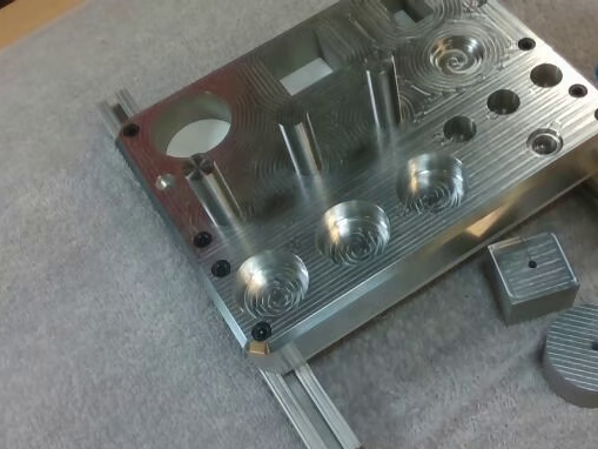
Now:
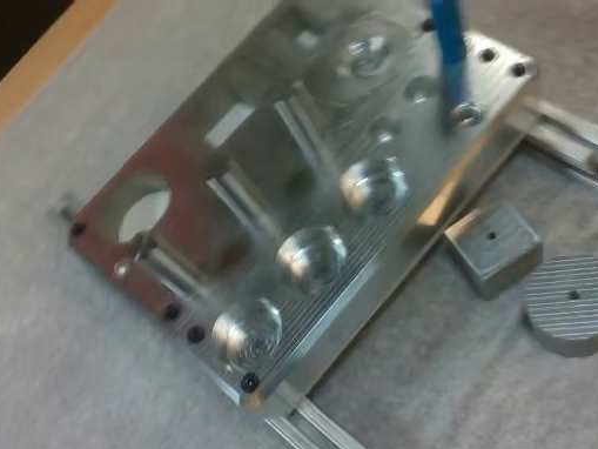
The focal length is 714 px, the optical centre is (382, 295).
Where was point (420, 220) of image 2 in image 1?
[469, 228]
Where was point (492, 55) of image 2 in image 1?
[582, 92]
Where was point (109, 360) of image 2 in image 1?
[119, 266]
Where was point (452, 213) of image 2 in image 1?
[500, 231]
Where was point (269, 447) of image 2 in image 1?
[254, 399]
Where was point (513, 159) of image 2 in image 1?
[570, 197]
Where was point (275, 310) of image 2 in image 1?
[304, 270]
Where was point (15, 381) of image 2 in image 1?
[19, 258]
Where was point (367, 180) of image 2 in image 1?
[428, 173]
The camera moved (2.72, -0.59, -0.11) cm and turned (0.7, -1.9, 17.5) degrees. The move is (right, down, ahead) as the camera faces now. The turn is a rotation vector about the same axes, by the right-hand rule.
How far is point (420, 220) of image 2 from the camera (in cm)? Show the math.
In image 1: (469, 228)
Lens distortion: small
Corrected for the turn = (469, 228) rotated by (-0.7, 1.9, -17.5) degrees = (470, 210)
Disparity in x = 470 - 420 = 50 px
Pixels from centre = 470 - 382 = 88 px
Depth = (focal length * move right - pixels from centre * move ahead) / disparity = (714 * 2.72 - 88 * (-0.11)) / 50 = (1942.08 - (-9.68)) / 50 = 1951.76 / 50 = 39.0 cm
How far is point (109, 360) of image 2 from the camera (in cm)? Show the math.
In image 1: (119, 266)
Lens distortion: small
Corrected for the turn = (119, 266) rotated by (-0.7, 1.9, -17.5) degrees = (150, 351)
Disparity in x = 150 - 109 = 41 px
Pixels from centre = 150 - 382 = -232 px
Depth = (focal length * move right - pixels from centre * move ahead) / disparity = (714 * 2.72 - (-232) * (-0.11)) / 41 = (1942.08 - 25.52) / 41 = 1916.56 / 41 = 46.7 cm
